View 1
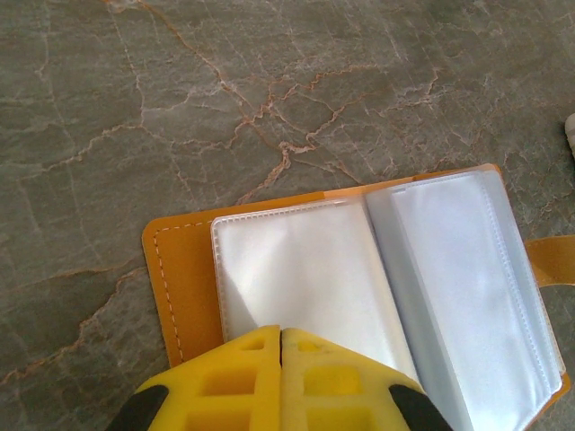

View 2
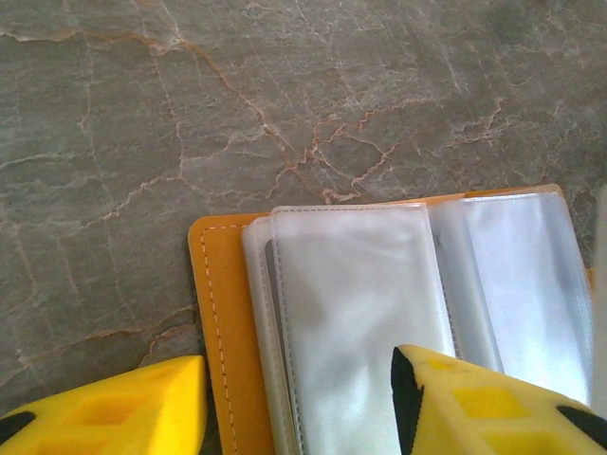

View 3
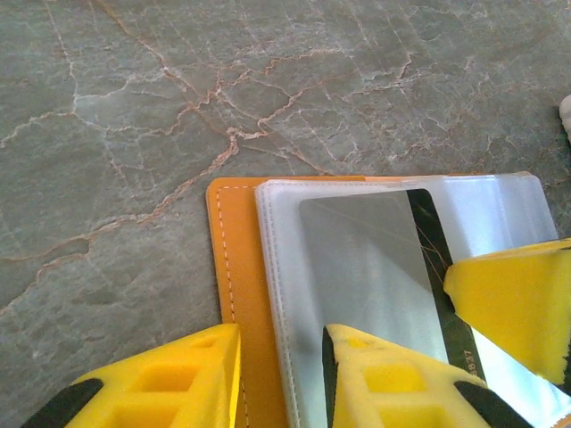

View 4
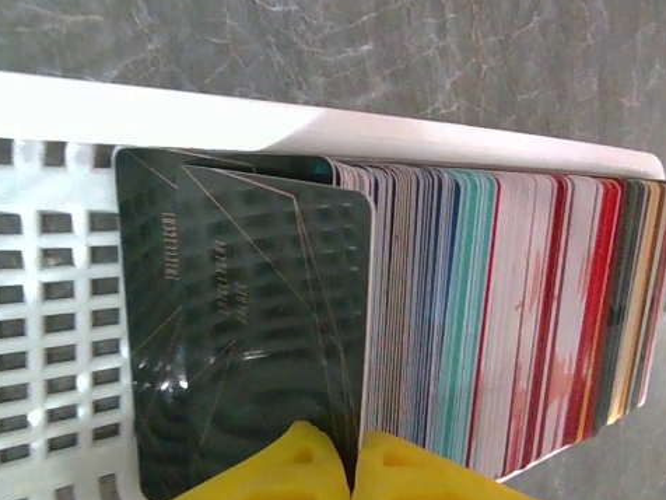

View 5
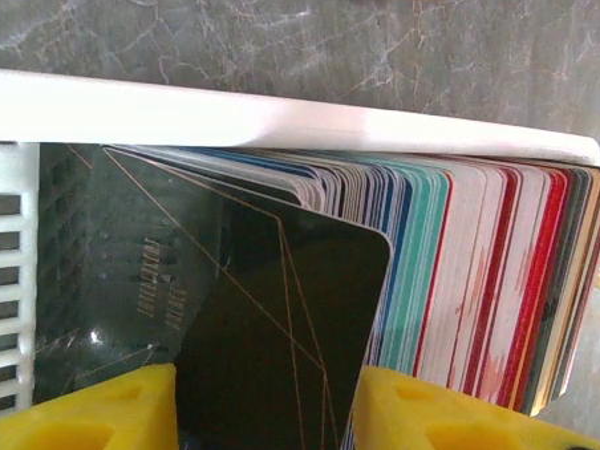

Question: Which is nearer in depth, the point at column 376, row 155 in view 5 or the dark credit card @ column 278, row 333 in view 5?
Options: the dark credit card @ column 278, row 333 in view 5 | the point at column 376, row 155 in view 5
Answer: the dark credit card @ column 278, row 333 in view 5

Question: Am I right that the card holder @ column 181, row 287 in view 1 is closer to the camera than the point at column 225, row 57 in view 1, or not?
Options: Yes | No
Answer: Yes

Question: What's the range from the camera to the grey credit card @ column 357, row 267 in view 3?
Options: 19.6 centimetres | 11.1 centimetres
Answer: 11.1 centimetres

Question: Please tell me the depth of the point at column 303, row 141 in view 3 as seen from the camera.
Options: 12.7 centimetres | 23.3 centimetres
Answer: 12.7 centimetres

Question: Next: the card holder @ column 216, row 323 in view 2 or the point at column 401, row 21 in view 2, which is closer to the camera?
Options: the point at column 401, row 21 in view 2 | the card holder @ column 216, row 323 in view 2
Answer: the card holder @ column 216, row 323 in view 2

